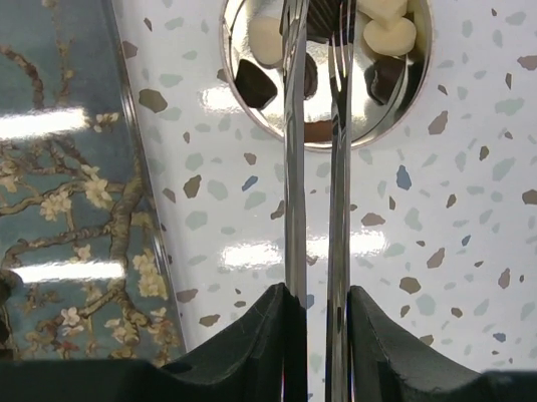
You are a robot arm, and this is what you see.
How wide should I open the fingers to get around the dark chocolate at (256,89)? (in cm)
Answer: 3.1
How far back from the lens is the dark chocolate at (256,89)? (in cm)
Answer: 28.1
